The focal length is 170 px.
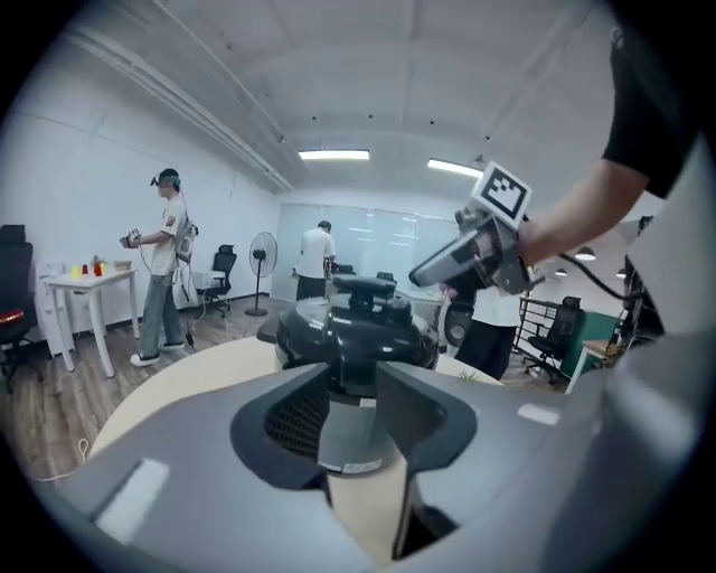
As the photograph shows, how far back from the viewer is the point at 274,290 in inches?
162.88

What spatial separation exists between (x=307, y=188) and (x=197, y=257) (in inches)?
115.11

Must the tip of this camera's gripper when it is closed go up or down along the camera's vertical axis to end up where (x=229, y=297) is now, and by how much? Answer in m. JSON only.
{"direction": "down", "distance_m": 0.216}

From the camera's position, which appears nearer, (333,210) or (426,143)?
(426,143)

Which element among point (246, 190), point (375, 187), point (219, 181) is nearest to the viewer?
point (219, 181)

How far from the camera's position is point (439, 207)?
3.479 m

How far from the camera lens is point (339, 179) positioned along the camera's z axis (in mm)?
3701

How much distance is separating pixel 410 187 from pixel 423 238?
126.6 centimetres

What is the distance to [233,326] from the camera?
81.79 inches

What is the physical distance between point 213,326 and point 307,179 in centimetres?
382.2

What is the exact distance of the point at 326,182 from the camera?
375.0cm

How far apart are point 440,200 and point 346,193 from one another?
2.223 m

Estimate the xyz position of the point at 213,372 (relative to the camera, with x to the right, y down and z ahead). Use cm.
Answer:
(-38.3, 23.9, 34.7)

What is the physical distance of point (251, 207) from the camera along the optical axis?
10.288 ft

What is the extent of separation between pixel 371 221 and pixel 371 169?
1.304m

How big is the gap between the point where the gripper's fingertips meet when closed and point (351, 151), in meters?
3.145

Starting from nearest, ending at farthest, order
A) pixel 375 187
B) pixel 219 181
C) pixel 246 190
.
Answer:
1. pixel 219 181
2. pixel 246 190
3. pixel 375 187

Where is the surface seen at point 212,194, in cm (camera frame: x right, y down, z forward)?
(-241.3, -152.9, 215.0)

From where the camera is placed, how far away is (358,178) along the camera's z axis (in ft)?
11.961

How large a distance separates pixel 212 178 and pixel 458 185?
5077 millimetres

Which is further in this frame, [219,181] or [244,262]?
[244,262]

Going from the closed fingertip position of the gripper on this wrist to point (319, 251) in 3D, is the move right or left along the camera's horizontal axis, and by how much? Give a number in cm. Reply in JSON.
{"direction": "left", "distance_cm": 52.3}

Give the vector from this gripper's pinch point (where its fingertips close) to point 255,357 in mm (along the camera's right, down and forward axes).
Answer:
(-325, 184, 363)

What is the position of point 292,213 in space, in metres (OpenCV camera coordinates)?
(-1.546, -1.780, 3.906)

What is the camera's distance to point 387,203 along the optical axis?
363.4 centimetres

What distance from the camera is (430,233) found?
3.559 meters

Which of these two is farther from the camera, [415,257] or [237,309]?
[415,257]
